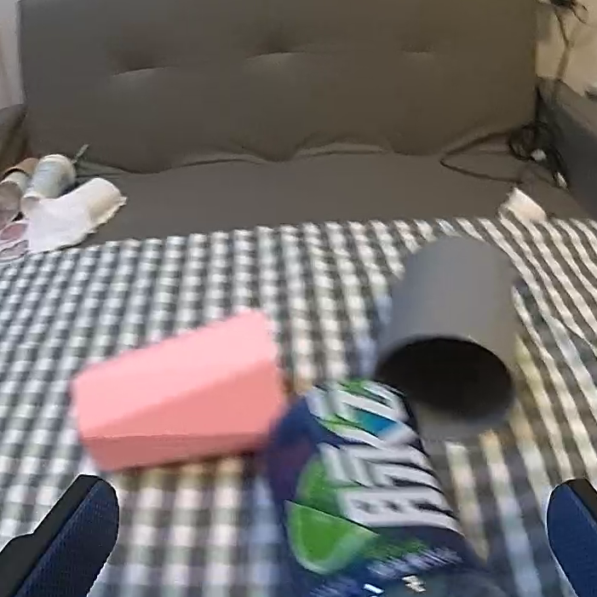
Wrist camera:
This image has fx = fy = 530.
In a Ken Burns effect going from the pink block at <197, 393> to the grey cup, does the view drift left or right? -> Right.
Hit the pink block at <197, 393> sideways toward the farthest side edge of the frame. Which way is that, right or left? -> Right.
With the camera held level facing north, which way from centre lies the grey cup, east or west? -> East.
